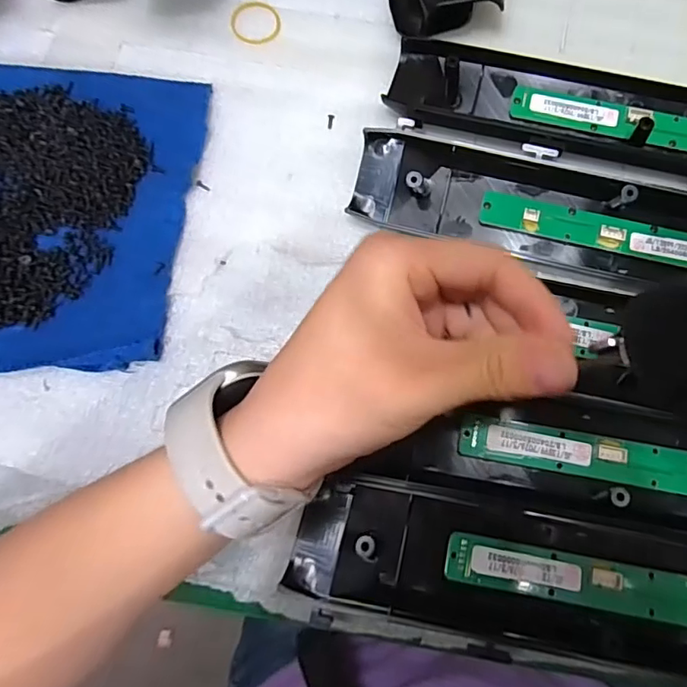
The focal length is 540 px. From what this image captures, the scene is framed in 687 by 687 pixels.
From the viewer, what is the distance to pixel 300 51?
0.31 meters

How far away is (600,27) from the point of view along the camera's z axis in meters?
0.28

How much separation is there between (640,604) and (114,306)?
0.951 feet

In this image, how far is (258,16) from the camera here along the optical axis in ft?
1.05

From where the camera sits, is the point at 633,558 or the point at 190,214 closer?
the point at 633,558

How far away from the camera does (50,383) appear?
32.0 centimetres

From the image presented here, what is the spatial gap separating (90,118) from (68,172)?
0.111 feet

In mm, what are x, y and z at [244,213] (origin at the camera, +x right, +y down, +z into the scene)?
(-52, -75, 309)

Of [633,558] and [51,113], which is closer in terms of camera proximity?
[633,558]

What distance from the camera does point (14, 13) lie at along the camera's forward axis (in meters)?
0.35

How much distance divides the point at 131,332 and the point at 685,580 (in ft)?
0.95

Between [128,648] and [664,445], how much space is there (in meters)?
1.08

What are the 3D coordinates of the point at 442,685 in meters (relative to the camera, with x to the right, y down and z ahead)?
(0.068, 0.208, 0.373)

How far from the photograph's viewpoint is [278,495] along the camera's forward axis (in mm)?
203

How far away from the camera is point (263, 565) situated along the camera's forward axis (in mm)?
285

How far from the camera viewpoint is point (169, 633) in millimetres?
1119

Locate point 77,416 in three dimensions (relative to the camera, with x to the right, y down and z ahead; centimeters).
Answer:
(-12.7, 3.1, 31.6)

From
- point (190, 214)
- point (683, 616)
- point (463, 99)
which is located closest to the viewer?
point (683, 616)

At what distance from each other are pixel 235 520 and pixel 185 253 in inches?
6.28

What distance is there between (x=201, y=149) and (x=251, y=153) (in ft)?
0.09

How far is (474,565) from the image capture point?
0.835ft

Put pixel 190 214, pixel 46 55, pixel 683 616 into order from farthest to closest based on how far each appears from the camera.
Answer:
pixel 46 55, pixel 190 214, pixel 683 616
